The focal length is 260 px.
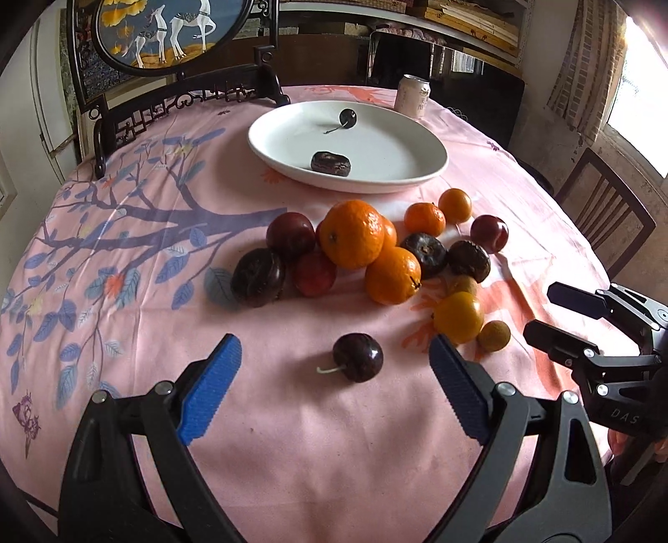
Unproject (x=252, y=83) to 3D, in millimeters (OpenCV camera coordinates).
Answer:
(-168, -376, 415)

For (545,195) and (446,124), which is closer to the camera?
(545,195)

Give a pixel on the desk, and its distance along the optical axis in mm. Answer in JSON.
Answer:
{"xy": [292, 459], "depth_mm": 114}

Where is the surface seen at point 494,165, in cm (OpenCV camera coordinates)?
(27.9, -17.3, 35.9)

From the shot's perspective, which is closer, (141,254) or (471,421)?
(471,421)

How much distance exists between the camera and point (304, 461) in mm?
114

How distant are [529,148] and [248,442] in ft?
5.896

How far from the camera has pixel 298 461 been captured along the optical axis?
113 mm

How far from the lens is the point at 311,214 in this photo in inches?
9.29

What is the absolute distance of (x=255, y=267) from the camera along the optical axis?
0.532 ft

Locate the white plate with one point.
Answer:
(397, 176)

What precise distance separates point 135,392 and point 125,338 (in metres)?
0.045

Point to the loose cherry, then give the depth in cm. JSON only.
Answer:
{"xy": [358, 356], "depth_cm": 13.8}

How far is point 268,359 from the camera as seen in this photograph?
0.152 m

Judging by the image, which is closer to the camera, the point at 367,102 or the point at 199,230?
the point at 199,230

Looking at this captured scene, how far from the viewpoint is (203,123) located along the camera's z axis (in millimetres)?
378

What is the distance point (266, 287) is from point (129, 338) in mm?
120

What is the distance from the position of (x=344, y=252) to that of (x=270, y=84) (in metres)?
0.456

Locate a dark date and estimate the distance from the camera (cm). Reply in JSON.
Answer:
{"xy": [330, 163], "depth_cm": 24.6}

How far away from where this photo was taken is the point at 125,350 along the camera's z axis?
0.135 metres

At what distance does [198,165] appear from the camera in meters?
0.275
